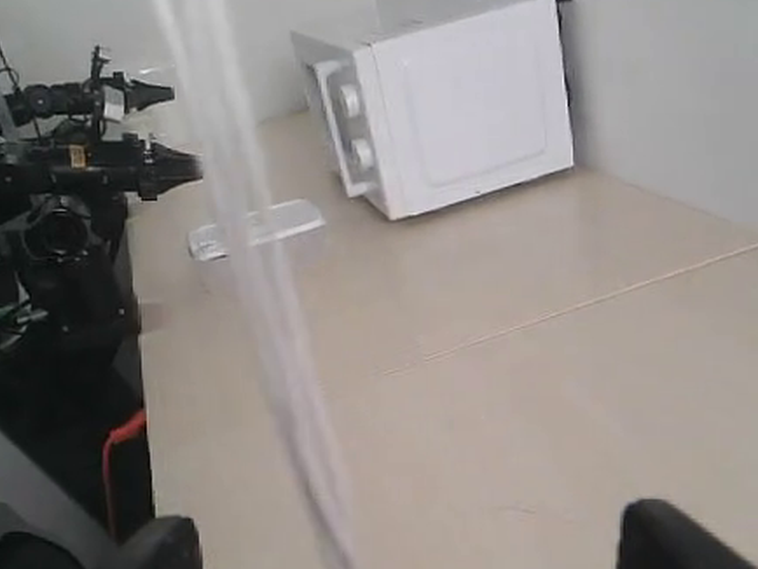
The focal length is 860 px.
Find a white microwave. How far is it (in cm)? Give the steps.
Pixel: (439, 107)
Endpoints: (323, 129), (564, 78)
Size in the image = sqrt((564 - 323)^2 + (129 - 78)^2) = 246 px
Physical size: about 34.6 cm
Depth = focal length * physical size / size in the image = 860 * 34.6 / 246 = 121.0 cm
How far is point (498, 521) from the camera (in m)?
0.644
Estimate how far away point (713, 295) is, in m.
0.878
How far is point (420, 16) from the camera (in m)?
1.251
